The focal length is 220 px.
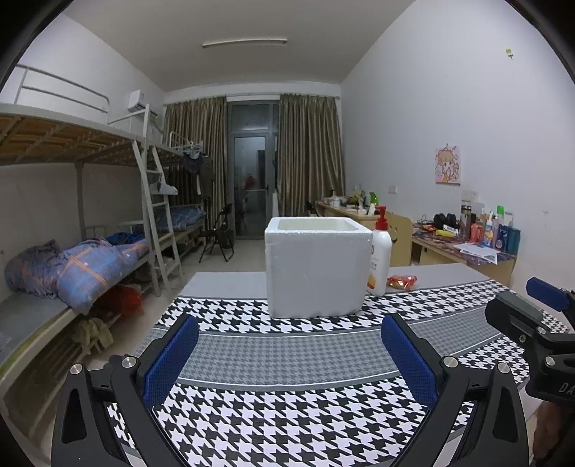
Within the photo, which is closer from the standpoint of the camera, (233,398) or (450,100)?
(233,398)

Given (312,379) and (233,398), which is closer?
(233,398)

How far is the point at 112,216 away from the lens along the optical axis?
85.70 inches

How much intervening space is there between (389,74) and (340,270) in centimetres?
277.3

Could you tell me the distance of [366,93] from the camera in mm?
2475

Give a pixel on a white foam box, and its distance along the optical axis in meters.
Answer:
(316,266), 0.361 meters

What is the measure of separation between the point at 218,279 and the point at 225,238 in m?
2.964

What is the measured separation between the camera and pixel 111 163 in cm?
194.2

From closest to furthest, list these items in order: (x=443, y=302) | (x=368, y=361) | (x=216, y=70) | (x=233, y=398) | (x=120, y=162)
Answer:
(x=233, y=398) < (x=368, y=361) < (x=443, y=302) < (x=120, y=162) < (x=216, y=70)

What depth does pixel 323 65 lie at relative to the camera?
2694 millimetres

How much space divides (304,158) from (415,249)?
3023 millimetres

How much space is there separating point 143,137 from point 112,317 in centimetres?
151.7

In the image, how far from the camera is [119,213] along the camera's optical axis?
7.630 ft

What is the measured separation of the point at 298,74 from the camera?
9.991ft

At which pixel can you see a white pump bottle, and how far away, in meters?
(378,264), 0.447 meters

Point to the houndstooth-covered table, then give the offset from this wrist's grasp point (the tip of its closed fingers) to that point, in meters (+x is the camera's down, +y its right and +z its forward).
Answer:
(287, 363), offset (0.122, -0.002, 0.150)

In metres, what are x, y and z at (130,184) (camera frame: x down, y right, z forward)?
(-0.975, -2.330, 2.538)

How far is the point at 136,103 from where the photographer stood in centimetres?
209.0

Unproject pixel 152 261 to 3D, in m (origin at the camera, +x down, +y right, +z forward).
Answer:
(0.100, -1.252, 1.749)

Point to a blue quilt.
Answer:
(82, 269)

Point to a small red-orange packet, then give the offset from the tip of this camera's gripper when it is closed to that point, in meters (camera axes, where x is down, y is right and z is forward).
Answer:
[400,282], offset (0.043, 0.274, 0.361)

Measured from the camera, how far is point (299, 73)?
2.982m
